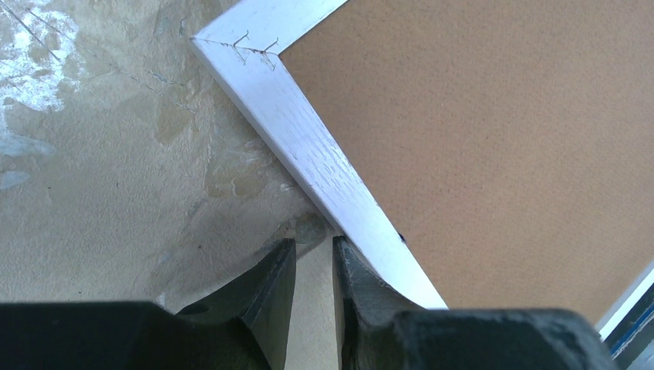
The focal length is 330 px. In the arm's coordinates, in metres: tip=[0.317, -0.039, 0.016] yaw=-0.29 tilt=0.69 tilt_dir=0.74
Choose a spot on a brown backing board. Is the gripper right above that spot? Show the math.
Brown backing board: at (482, 98)
Spot straight below the gripper: (308, 237)
Gap right in the picture: about 0.082 m
Gap up in the picture: about 0.064 m
Picture right, in the arm's axes = (cos(yaw), sin(yaw)) = (cos(-0.29), sin(-0.29)) = (0.958, -0.286)
Picture up, in the arm's axes = (-sin(yaw), cos(yaw)) = (0.286, 0.958)
Move = gap right * picture right + gap up * picture up = 0.082 * (0.958, -0.286) + 0.064 * (0.286, 0.958) = (0.097, 0.038) m
Target = tip + move = (0.317, -0.039) + (0.097, 0.038) = (0.414, -0.001) m
Length of the move = sqrt(0.097^2 + 0.038^2) = 0.104 m
Lined up (within 0.02 m)? 0.104 >= 0.02, so no
